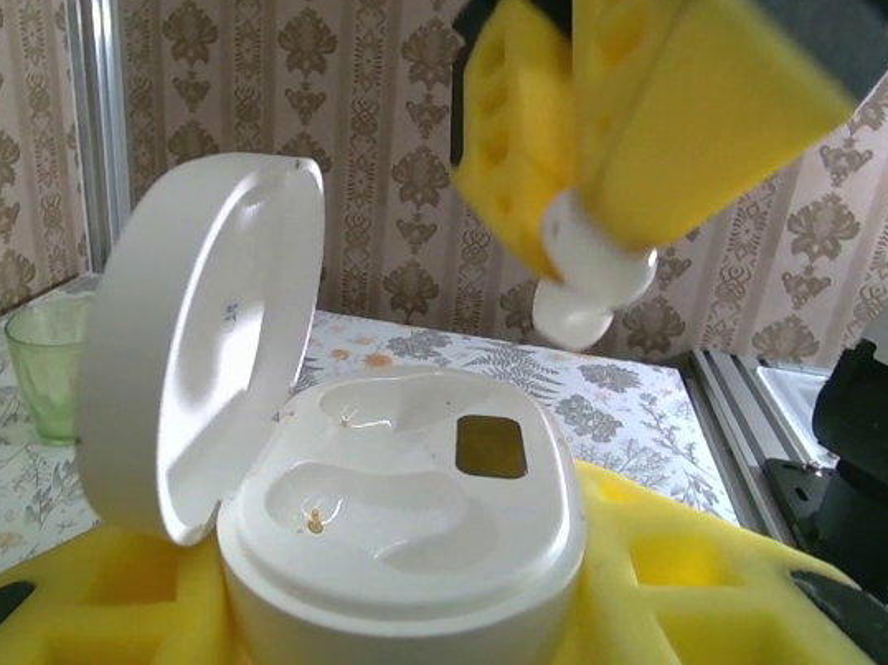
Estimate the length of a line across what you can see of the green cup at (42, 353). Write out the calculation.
Real span ≈ 9.3 cm
Edge pixels: (34, 425), (49, 302)
Span in pixels = √((49 - 34)² + (425 - 302)²) = 124 px
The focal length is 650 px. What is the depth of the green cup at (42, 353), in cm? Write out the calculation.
Depth = focal length × real span / span in pixels = 650 × 9.3 / 124 = 48.8 cm
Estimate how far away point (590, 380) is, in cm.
64.3
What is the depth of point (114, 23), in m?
0.746
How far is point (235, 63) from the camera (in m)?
0.736
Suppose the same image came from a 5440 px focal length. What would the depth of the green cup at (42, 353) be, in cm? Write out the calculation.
Depth = focal length × real span / span in pixels = 5440 × 9.3 / 124 = 408.0 cm
